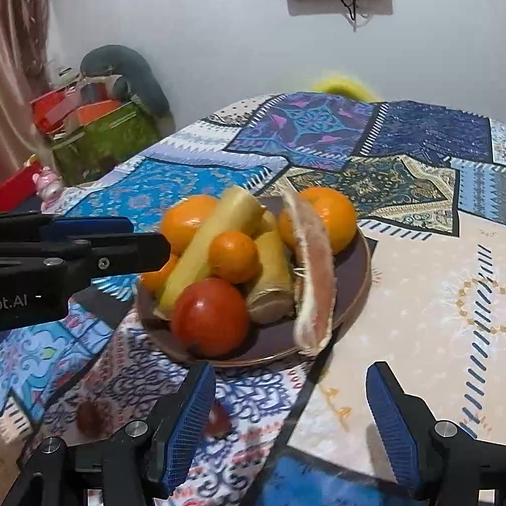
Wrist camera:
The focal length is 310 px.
### Someone wants to drag the red tomato at pixel [210, 317] to the patchwork cloth at pixel [491, 312]. Do they drag it right or left in the picture?
(1) left
(2) right
(2)

### Keeping the patchwork cloth at pixel [491, 312] where it is, which way must the brown plate at pixel [271, 342] be moved to reach it, right or left?
(1) right
(2) left
(1)

### Is the red tomato at pixel [210, 317] narrow enough to fit between gripper fingers opened all the way to 20 mm?
(1) No
(2) Yes
(1)

